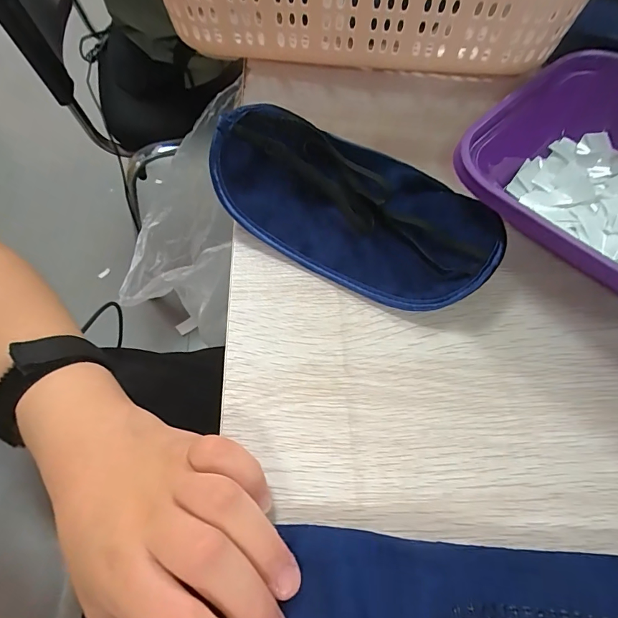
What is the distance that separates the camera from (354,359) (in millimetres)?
205

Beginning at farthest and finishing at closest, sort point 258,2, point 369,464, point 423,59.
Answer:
point 423,59
point 258,2
point 369,464

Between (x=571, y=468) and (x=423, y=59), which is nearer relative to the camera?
(x=571, y=468)

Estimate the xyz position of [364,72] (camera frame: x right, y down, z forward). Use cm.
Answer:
(4.5, -19.1, 33.2)

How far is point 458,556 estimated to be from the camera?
155mm

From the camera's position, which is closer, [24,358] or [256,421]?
[256,421]

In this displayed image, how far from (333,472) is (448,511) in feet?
0.166

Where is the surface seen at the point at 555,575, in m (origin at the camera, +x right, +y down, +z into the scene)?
(0.093, 0.101, 0.155)

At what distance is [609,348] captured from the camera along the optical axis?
0.213 metres

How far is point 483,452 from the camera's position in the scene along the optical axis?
0.185m

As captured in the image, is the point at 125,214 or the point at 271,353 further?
the point at 125,214

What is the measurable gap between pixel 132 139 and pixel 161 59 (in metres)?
0.196

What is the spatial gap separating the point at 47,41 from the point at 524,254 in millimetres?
872

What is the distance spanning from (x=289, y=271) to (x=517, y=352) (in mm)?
128

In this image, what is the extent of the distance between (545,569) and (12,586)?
0.917 feet

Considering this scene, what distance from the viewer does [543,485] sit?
0.585ft

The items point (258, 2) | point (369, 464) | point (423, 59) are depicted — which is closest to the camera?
point (369, 464)

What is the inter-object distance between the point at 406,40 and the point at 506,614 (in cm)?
35.0

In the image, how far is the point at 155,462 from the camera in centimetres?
17.7

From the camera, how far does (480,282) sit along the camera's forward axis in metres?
0.210

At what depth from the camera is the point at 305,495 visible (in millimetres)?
173

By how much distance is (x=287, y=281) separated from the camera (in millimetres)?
227

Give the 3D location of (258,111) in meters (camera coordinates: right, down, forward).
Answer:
(-0.031, -0.120, 0.248)
